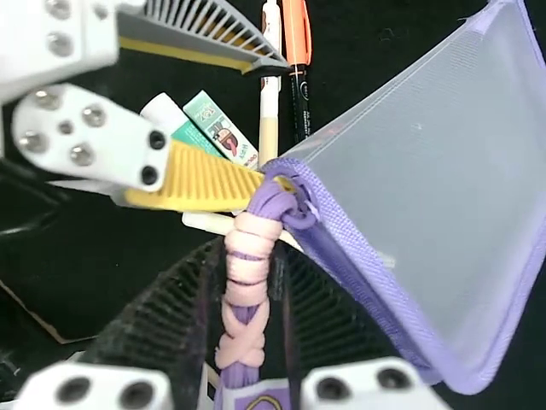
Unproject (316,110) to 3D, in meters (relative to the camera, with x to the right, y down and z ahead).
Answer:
(0.031, -0.057, 0.246)

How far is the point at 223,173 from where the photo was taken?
134 millimetres

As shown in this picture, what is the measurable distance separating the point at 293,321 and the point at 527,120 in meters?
0.185

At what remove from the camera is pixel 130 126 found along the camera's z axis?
10.7cm

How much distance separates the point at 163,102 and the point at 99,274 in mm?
112

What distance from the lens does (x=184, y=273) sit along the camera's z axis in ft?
0.302

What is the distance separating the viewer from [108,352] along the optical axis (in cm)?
6.8

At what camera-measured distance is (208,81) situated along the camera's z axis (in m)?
0.236

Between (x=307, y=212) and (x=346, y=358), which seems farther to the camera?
(x=307, y=212)

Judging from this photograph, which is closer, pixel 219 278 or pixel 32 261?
pixel 219 278

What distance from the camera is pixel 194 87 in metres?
0.235

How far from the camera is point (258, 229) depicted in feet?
0.302

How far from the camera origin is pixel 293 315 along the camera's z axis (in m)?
0.082

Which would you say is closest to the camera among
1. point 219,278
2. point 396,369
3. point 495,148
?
point 396,369

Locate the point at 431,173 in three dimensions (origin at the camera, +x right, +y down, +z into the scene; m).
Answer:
(0.072, -0.012, 0.171)

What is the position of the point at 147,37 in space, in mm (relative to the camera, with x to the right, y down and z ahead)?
(-39, -53, 126)

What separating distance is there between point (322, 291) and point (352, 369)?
0.077 ft

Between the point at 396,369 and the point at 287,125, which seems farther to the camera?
the point at 287,125

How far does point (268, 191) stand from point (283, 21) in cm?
18.1

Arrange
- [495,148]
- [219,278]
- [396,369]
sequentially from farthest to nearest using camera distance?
[495,148] → [219,278] → [396,369]

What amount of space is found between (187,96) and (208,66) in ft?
0.074

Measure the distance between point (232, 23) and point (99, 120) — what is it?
0.227 feet

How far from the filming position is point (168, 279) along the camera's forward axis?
0.090m
